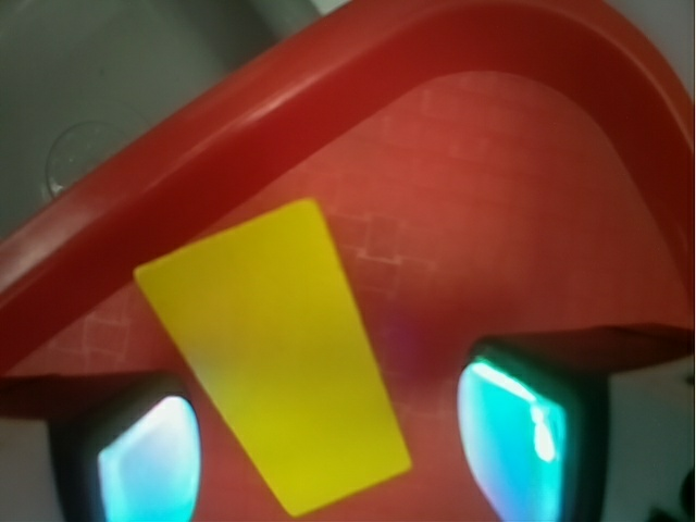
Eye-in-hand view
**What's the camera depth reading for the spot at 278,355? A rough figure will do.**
The spot at 278,355 has a depth from the camera of 6 cm.

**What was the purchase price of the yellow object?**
The photograph does not reveal its price.

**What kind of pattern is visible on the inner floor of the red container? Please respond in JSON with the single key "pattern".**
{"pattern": "grid-like, woven"}

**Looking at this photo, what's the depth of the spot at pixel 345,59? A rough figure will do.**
Relative to the camera, the spot at pixel 345,59 sits at a depth of 7 cm.

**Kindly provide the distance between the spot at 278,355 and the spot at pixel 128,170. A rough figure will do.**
The real-world distance between the spot at 278,355 and the spot at pixel 128,170 is approximately 5 cm.

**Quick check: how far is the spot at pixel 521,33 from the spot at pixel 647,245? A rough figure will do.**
The straight-line distance between the spot at pixel 521,33 and the spot at pixel 647,245 is 6 cm.

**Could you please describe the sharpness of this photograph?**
The photograph is somewhat soft and blurry, with little fine detail.

